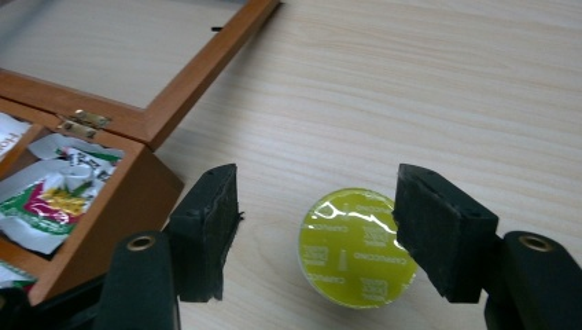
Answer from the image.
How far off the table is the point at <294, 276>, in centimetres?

0.0

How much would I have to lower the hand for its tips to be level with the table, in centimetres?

6.7

